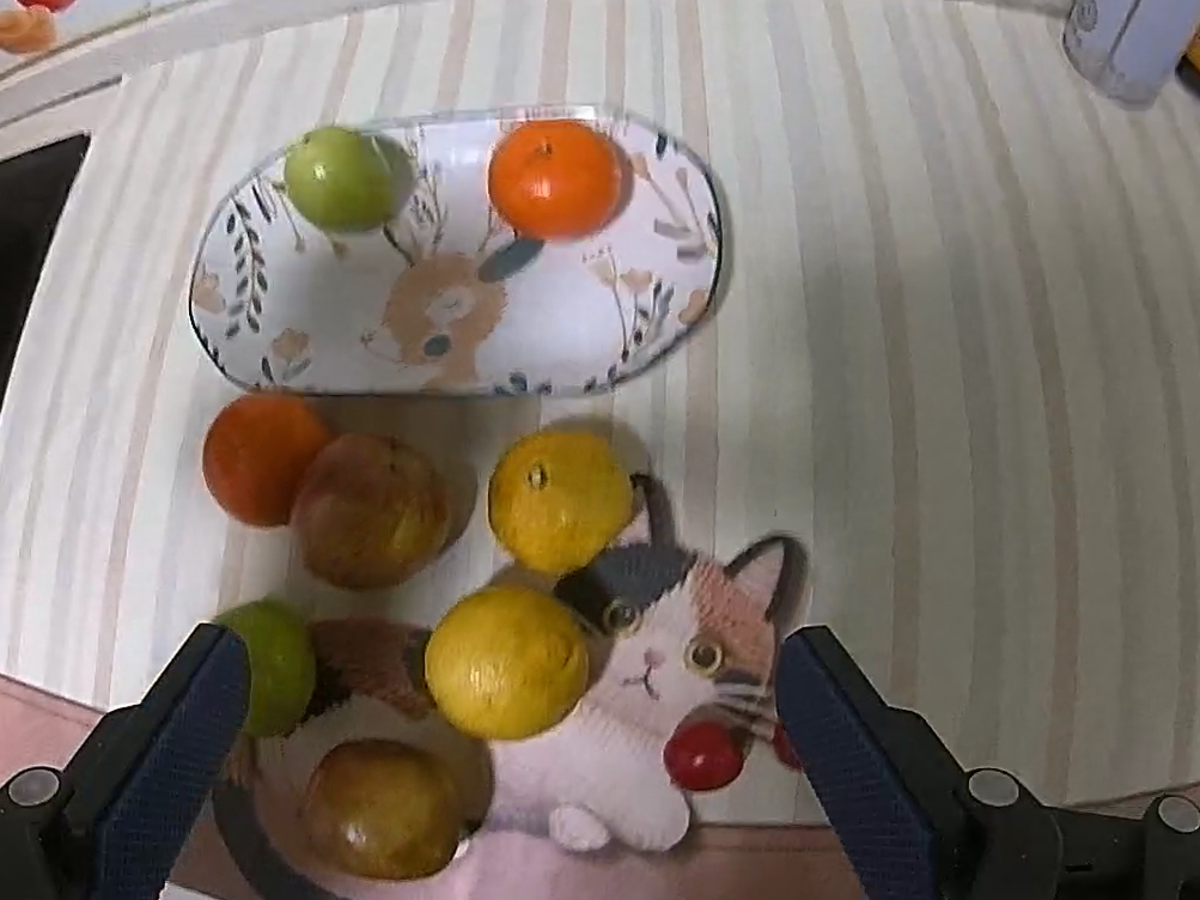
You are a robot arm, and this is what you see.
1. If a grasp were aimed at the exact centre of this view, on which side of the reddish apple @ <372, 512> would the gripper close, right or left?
right
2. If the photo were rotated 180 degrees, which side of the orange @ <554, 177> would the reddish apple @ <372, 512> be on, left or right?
right
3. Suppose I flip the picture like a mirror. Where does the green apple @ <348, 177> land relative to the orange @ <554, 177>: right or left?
right
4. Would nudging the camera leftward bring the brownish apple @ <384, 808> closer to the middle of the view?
yes
